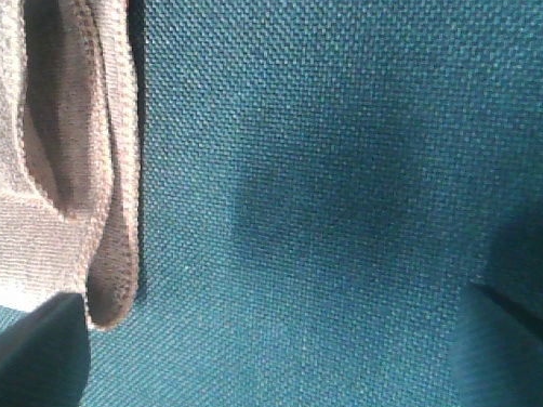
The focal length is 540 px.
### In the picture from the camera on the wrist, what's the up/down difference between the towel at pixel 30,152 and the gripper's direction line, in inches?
1.1 inches up.

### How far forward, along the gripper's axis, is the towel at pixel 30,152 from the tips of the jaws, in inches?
Approx. 1.7 inches.

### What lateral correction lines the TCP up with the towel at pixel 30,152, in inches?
2.5 inches left.

